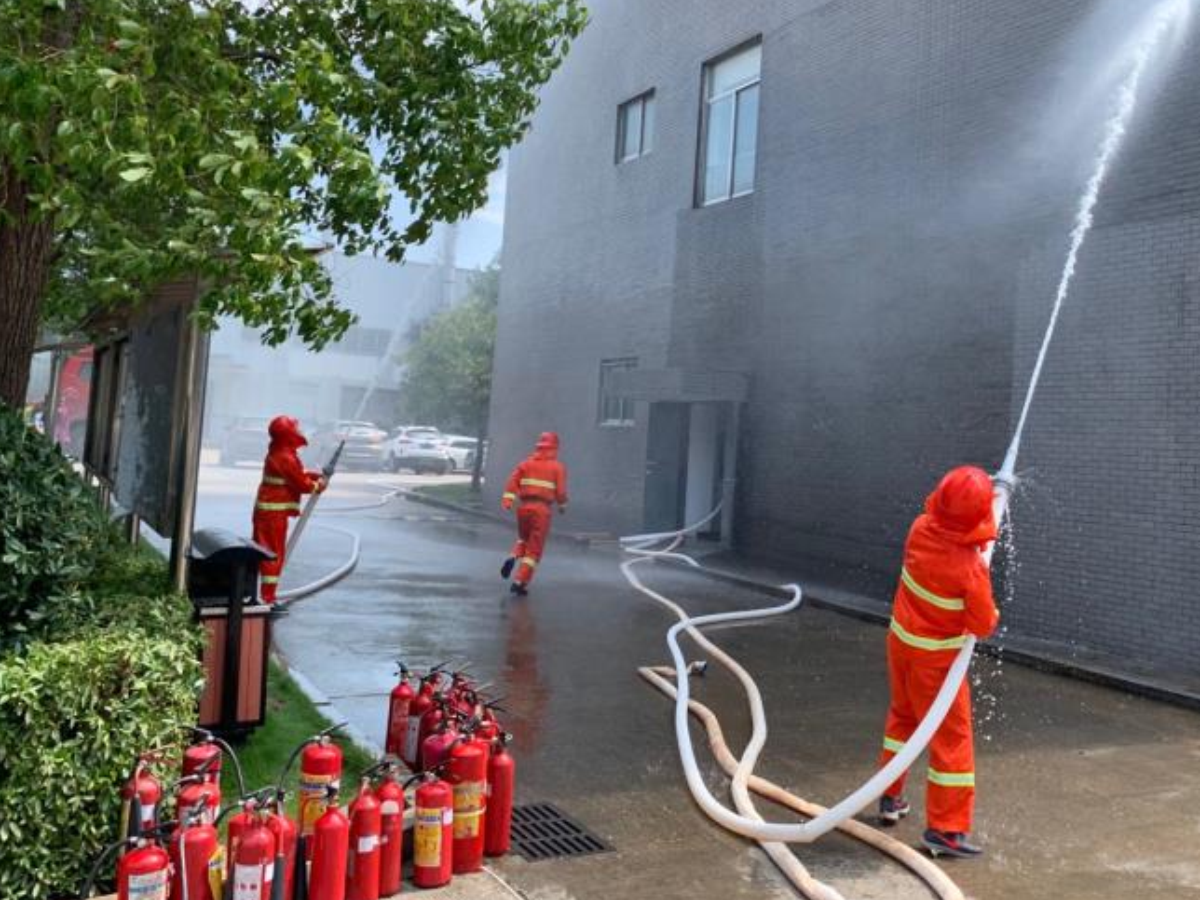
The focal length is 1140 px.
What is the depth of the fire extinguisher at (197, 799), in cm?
388.5
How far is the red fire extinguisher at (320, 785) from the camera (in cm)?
423.8
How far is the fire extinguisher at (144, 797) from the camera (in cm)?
382.8
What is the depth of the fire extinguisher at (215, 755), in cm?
418.0
